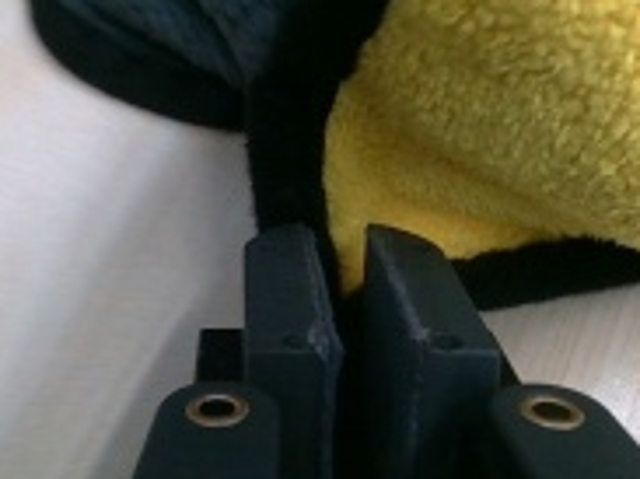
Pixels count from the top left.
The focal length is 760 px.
* **d(the cloth located at (610, 82), the surface at (12, 351)):** 9.4 cm.
* **3D dist the surface at (134, 92) to the surface at (627, 393):** 10.1 cm.
* **the cloth located at (610, 82) depth:** 8.2 cm.
* **the surface at (358, 232) vs the surface at (134, 92) nearer camera:** The surface at (358, 232).
